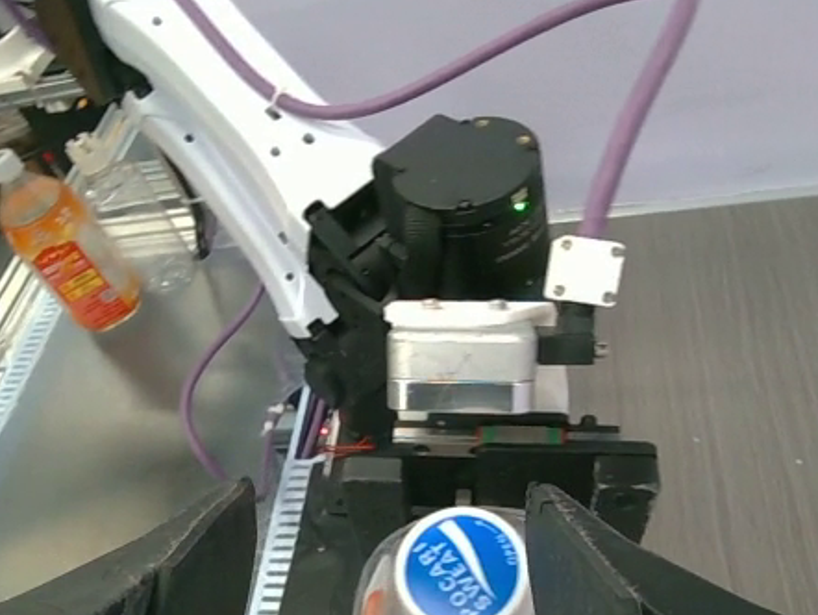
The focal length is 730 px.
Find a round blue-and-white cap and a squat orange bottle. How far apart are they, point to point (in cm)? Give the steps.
Round blue-and-white cap: pixel (461, 575), depth ≈ 15.4 cm
Squat orange bottle: pixel (50, 228), depth ≈ 70.0 cm
Gap across the image ≈ 41.1 cm
Depth gap = 70.0 - 15.4 = 54.6 cm
Straight-line distance = sqrt(gap across the image^2 + depth gap^2) = sqrt(41.1^2 + 54.6^2) = 68.3 cm
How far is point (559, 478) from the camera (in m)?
0.25
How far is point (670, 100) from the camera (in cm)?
69.5
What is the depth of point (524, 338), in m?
0.20
